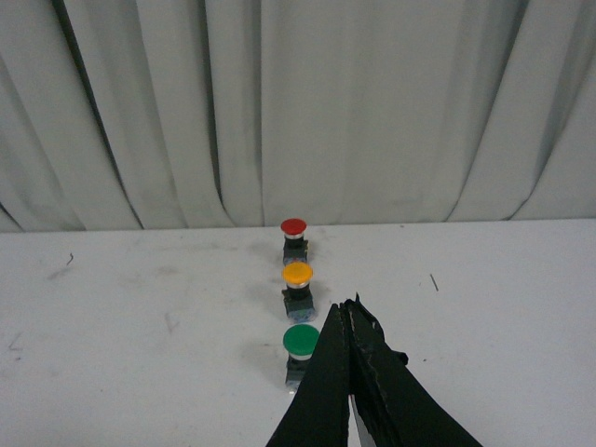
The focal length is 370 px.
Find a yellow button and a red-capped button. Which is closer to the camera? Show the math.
Yellow button: at (296, 274), depth: about 45.4 cm
Red-capped button: at (292, 227), depth: about 54.9 cm
Comparison: 45.4 < 54.9
Closer: yellow button
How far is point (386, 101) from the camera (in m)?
0.54
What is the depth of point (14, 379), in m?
0.43
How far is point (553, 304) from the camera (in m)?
0.50
